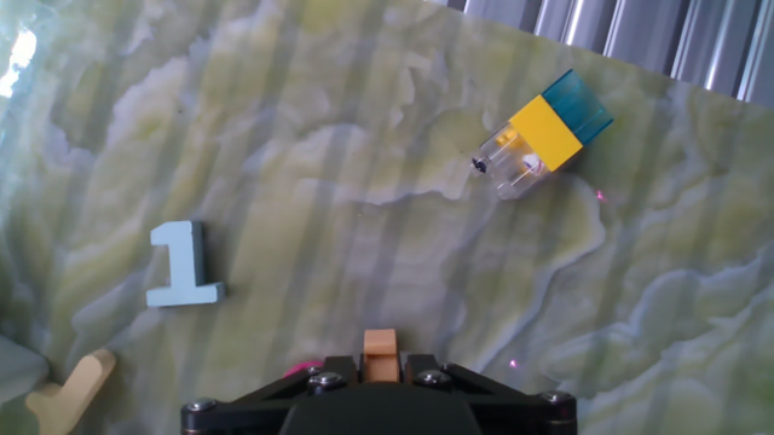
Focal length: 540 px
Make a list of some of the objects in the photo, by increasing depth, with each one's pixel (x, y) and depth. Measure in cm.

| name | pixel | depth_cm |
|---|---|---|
| yellow and teal sharpener | [549, 131] | 25.6 |
| gray plastic object | [22, 369] | 25.7 |
| light blue number one | [183, 239] | 26.4 |

